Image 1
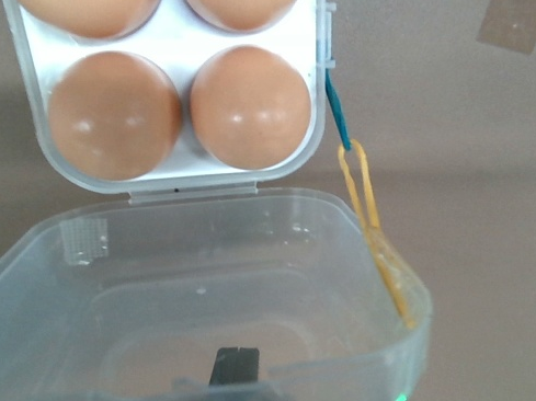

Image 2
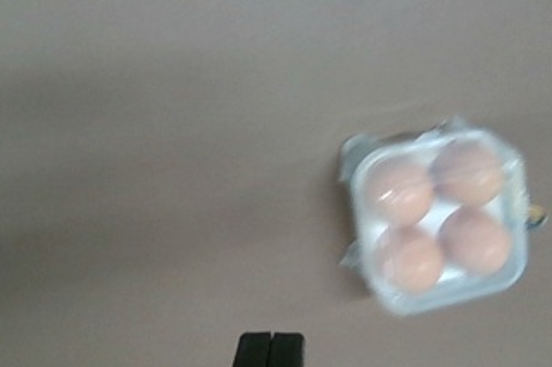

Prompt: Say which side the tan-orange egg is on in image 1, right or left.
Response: Left.

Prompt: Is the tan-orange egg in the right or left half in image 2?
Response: Right.

